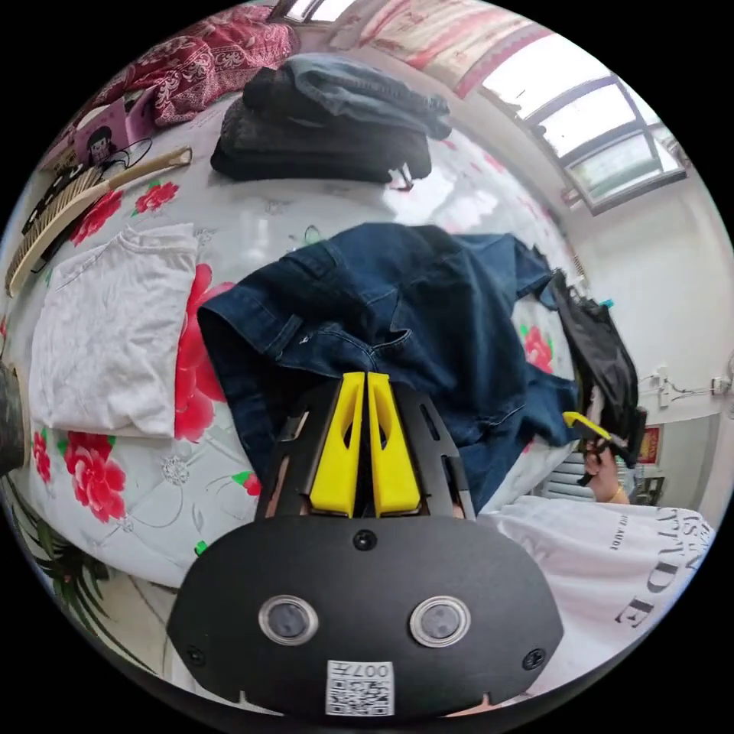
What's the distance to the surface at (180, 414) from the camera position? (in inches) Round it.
8 inches
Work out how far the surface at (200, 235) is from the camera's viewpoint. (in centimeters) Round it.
22 centimeters
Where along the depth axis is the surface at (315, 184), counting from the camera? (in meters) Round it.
0.32 meters
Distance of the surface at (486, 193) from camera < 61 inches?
yep
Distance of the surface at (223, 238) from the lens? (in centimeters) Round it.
24 centimeters
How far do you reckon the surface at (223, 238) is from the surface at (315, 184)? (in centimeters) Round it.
22 centimeters
